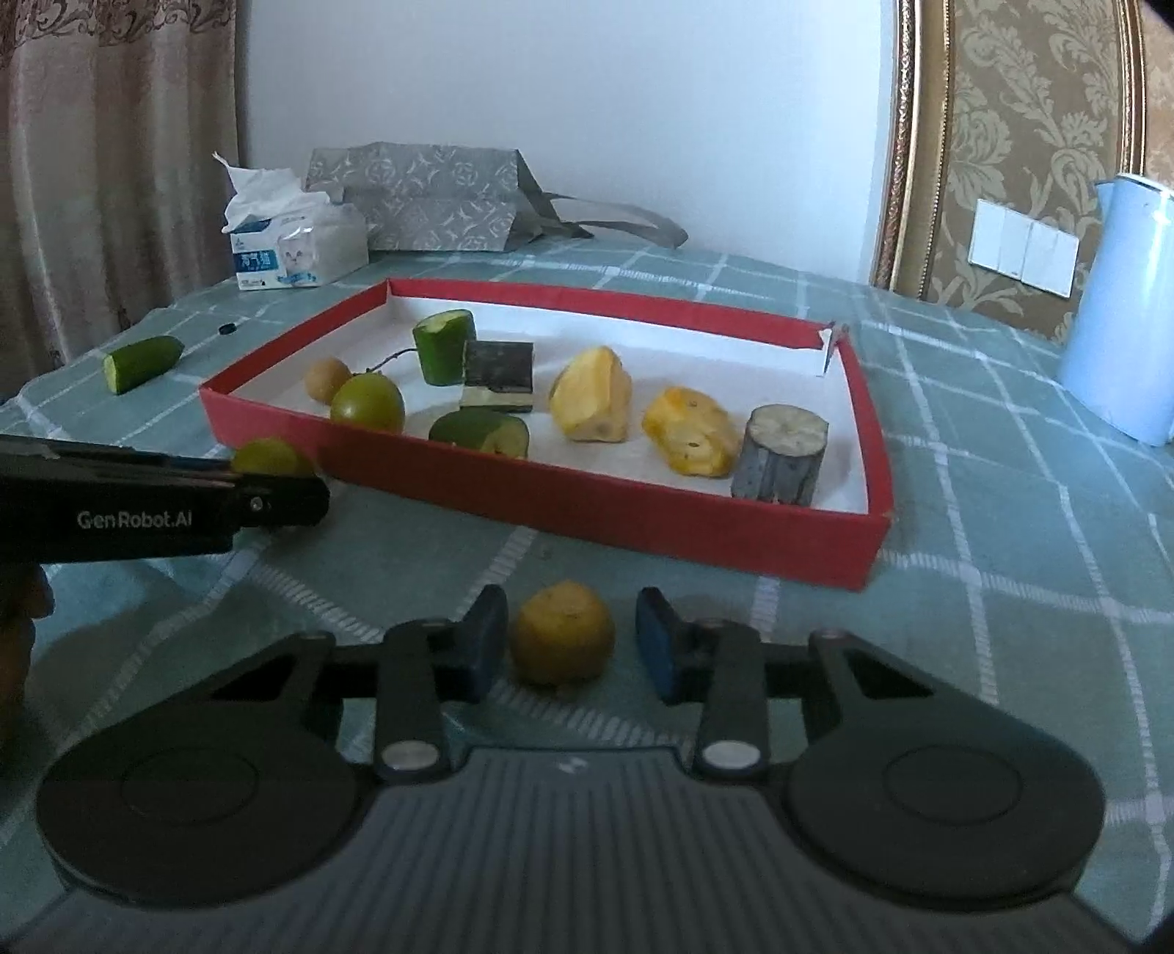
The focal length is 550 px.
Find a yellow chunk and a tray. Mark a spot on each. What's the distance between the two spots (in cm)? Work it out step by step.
Yellow chunk: at (690, 428), depth ≈ 22.7 cm
Tray: at (617, 494), depth ≈ 18.3 cm
Gap in the image plane ≈ 4.3 cm
Depth gap = 22.7 - 18.3 = 4.4 cm
Distance = sqrt(gap in the image plane^2 + depth gap^2) = sqrt(4.3^2 + 4.4^2) = 6.2 cm
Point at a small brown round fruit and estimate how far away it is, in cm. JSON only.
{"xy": [328, 376], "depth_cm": 26.6}
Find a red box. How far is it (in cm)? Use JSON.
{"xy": [808, 544], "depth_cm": 17.1}
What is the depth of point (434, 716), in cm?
6.6
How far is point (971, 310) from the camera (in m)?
0.575
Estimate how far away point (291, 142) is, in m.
0.903
